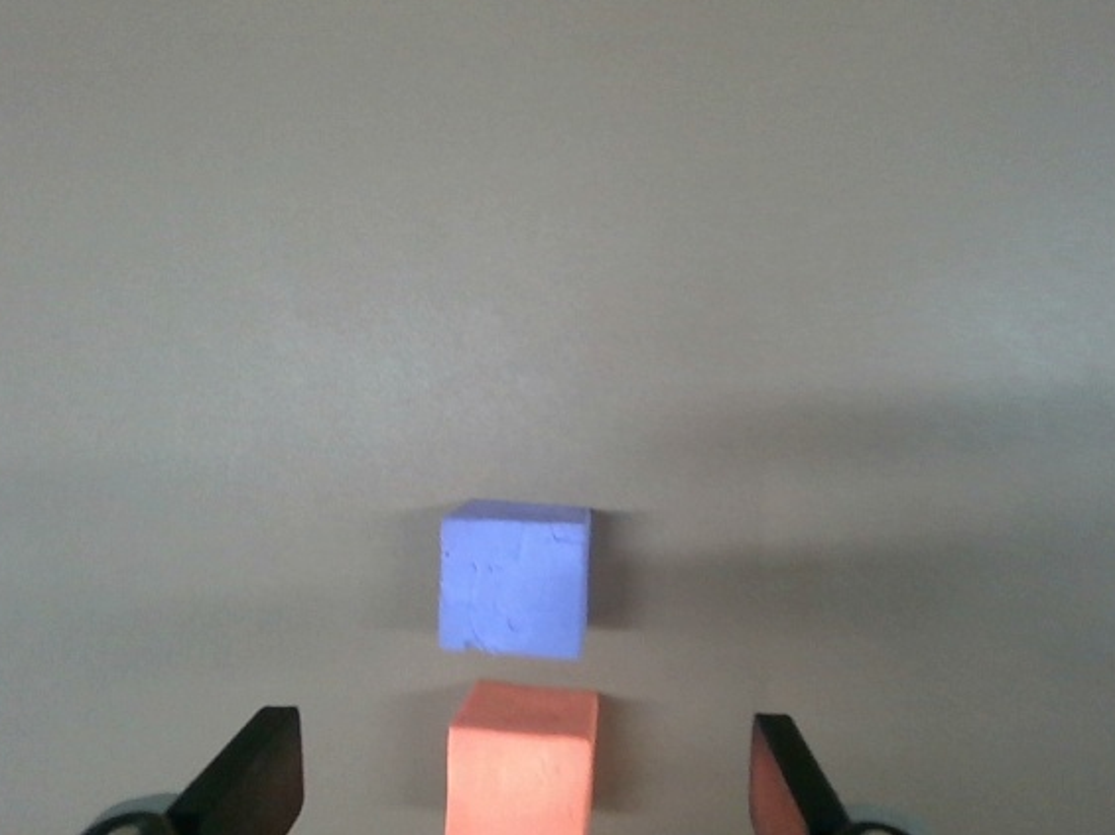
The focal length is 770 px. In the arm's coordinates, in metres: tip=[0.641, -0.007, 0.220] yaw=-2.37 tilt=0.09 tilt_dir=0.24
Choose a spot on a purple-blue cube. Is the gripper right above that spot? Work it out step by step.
Purple-blue cube: pixel (515, 579)
Going straight down, the gripper lands at: (581, 596)
Gap right in the image ≈ -0.028 m
Gap up in the image ≈ 0.007 m
Image right, in the arm's axes = (cos(yaw), sin(yaw)) = (cos(-2.37), sin(-2.37)) = (-0.717, -0.697)
Image up, in the arm's axes = (-sin(yaw), cos(yaw)) = (0.697, -0.717)
Move = gap right · image right + gap up · image up = -0.028 · (-0.717, -0.697) + 0.007 · (0.697, -0.717) = (0.025, 0.014) m
Goal = tip + move = (0.641, -0.007) + (0.025, 0.014) = (0.666, 0.007) m
Length of the move = √(0.025² + 0.014²) = 0.029 m
Lined up (within 0.02 m)? 0.029 ≥ 0.02, so no
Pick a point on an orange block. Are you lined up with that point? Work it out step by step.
Orange block: pixel (521, 776)
Going straight down, the gripper lands at: (581, 596)
Gap right in the image ≈ -0.029 m
Gap up in the image ≈ -0.081 m
Image right, in the arm's axes = (cos(yaw), sin(yaw)) = (cos(-2.37), sin(-2.37)) = (-0.717, -0.697)
Image up, in the arm's axes = (-sin(yaw), cos(yaw)) = (0.697, -0.717)
Move = gap right · image right + gap up · image up = -0.029 · (-0.717, -0.697) + (-0.081) · (0.697, -0.717) = (-0.036, 0.078) m
Goal = tip + move = (0.641, -0.007) + (-0.036, 0.078) = (0.605, 0.071) m
Length of the move = √((-0.036)² + 0.078²) = 0.086 m
Lined up (within 0.02 m)? 0.086 ≥ 0.02, so no
